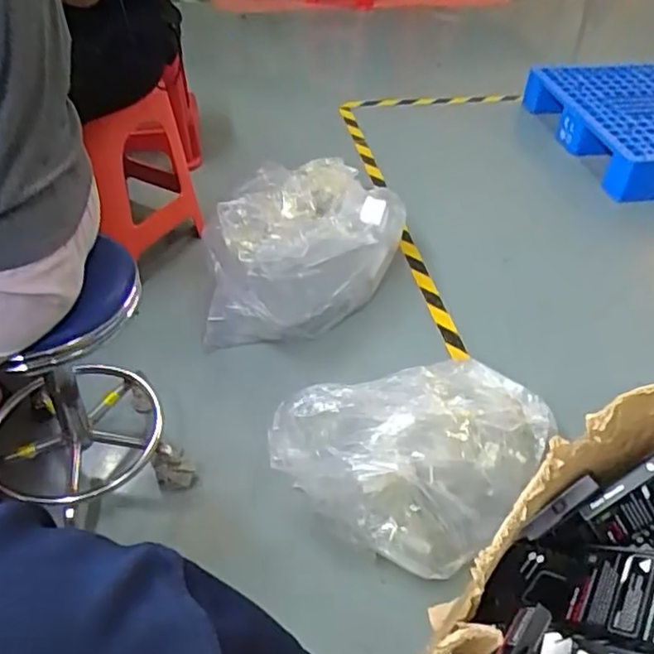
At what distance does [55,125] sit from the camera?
80.2 centimetres

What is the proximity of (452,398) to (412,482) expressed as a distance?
0.181 m

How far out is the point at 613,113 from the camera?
2.147 metres

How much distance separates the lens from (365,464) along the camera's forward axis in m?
1.018

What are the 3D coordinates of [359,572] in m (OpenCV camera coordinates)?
(0.060, 0.450, 1.167)

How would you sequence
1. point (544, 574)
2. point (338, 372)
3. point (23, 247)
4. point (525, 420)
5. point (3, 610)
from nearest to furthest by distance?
point (3, 610)
point (544, 574)
point (23, 247)
point (525, 420)
point (338, 372)

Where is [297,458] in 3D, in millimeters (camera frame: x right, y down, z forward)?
(-50, 225, 1095)

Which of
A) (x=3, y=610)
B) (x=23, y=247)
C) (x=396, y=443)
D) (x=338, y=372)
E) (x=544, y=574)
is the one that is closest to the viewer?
(x=3, y=610)

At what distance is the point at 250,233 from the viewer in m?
1.366

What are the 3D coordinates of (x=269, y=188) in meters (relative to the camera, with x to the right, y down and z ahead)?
(-0.141, -0.341, 1.567)

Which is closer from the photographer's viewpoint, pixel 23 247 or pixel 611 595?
pixel 611 595

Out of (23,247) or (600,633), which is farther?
(23,247)

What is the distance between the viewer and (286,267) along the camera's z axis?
135.0cm

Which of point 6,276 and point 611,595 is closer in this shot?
point 611,595

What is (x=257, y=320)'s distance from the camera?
1446 millimetres

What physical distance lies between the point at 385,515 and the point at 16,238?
688 mm

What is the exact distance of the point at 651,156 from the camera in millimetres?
1941

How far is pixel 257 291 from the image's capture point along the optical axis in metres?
1.406

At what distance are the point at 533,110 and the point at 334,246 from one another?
137.0 centimetres

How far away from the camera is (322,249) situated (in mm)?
1405

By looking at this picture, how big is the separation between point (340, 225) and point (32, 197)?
85.8 centimetres

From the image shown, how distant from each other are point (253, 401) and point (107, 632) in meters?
1.186

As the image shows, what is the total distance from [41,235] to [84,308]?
175 millimetres
